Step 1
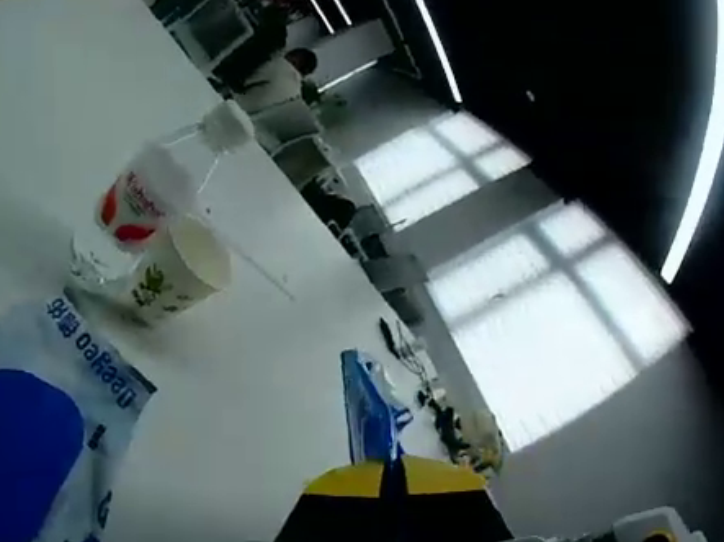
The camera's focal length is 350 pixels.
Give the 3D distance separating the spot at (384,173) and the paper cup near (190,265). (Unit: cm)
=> 416 centimeters
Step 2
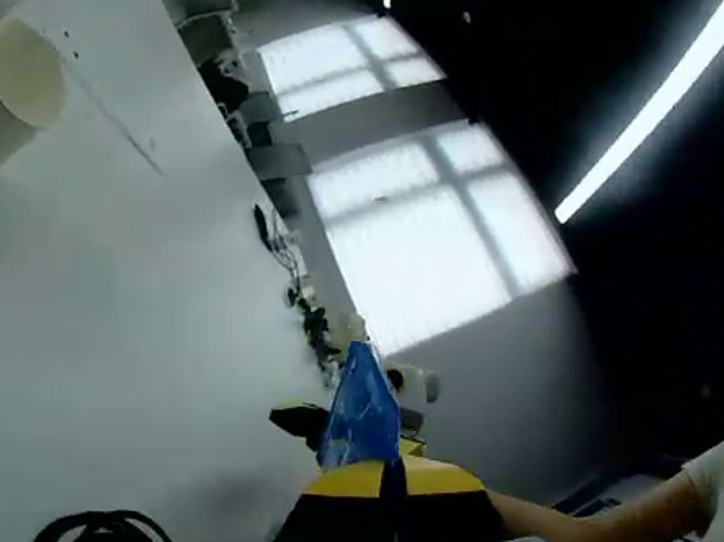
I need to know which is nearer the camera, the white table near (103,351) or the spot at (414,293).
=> The white table near (103,351)
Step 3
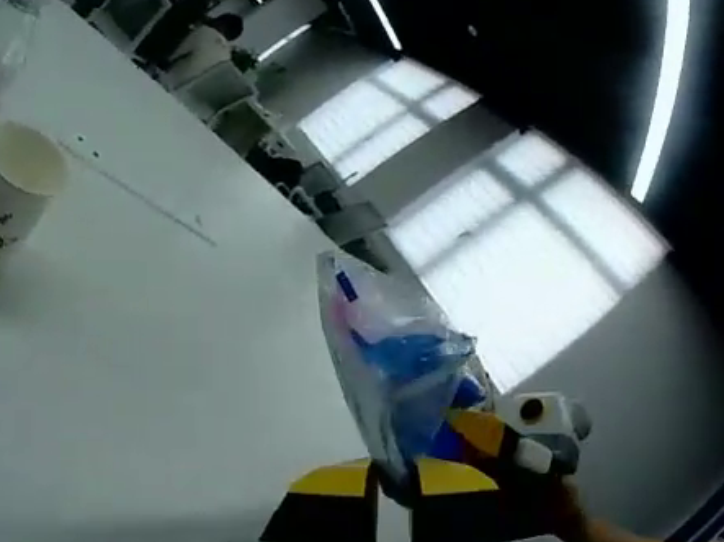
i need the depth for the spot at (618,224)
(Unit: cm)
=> 220 centimeters
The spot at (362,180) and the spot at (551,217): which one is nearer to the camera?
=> The spot at (551,217)
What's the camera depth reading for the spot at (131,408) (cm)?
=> 19 centimeters
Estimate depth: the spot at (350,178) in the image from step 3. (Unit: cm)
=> 338 centimeters
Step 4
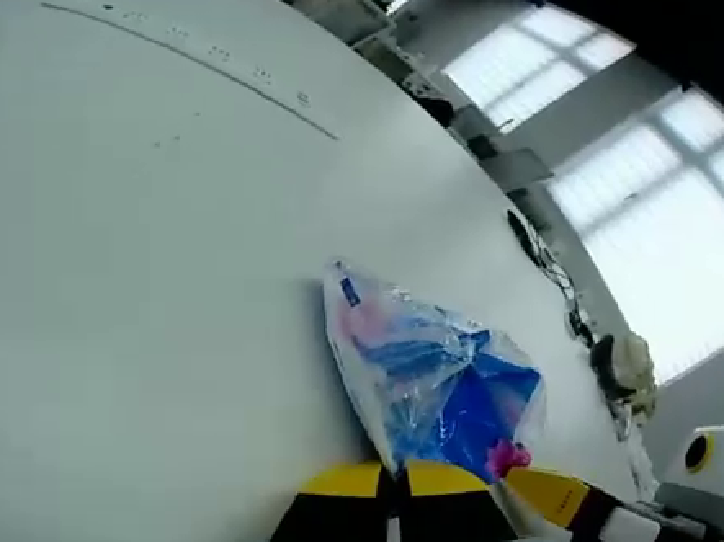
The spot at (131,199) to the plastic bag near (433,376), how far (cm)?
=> 13 centimeters
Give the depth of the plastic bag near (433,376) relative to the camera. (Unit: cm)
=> 12 centimeters
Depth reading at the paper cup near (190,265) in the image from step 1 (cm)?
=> 25 centimeters
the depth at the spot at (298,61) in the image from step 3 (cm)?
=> 511 centimeters
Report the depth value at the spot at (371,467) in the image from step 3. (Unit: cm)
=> 10 centimeters
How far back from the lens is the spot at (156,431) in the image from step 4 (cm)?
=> 7 centimeters
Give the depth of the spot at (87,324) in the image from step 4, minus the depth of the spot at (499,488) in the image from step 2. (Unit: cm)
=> -203 centimeters
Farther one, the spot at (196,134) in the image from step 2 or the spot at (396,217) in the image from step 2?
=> The spot at (396,217) in the image from step 2
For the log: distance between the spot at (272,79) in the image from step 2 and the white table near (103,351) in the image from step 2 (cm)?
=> 393 centimeters
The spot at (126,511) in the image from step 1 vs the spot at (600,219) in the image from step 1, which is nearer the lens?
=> The spot at (126,511) in the image from step 1
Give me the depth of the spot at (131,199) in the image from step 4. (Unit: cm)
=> 10 centimeters
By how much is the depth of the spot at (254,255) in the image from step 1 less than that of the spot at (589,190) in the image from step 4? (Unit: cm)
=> 151 centimeters
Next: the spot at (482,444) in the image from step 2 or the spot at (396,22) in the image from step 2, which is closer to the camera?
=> The spot at (482,444) in the image from step 2
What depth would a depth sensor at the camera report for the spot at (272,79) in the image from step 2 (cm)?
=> 335 centimeters
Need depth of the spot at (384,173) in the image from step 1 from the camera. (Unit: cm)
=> 420 centimeters
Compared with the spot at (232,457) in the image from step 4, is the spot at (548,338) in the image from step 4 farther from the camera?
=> Yes
